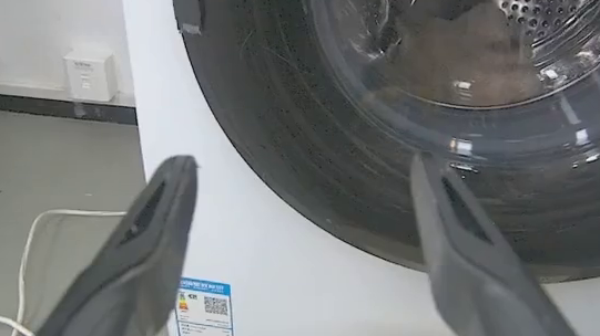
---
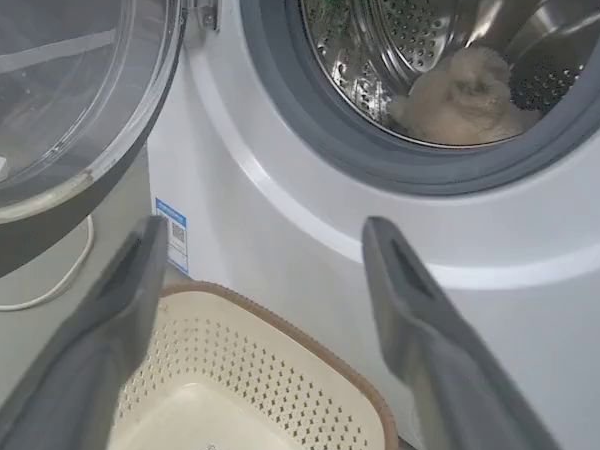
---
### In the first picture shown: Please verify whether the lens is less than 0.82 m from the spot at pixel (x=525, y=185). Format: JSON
{"estimate": true}

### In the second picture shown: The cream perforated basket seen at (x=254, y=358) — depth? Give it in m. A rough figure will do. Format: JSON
{"estimate_m": 0.57}

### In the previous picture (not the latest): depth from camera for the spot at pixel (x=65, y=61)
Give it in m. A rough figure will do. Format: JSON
{"estimate_m": 1.13}

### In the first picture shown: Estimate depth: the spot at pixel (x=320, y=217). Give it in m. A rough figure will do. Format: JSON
{"estimate_m": 0.48}

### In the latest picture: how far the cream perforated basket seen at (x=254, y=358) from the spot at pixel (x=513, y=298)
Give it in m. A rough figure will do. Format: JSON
{"estimate_m": 0.29}

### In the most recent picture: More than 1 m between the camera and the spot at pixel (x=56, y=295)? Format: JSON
{"estimate": false}

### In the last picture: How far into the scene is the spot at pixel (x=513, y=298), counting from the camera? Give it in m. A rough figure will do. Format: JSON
{"estimate_m": 0.41}

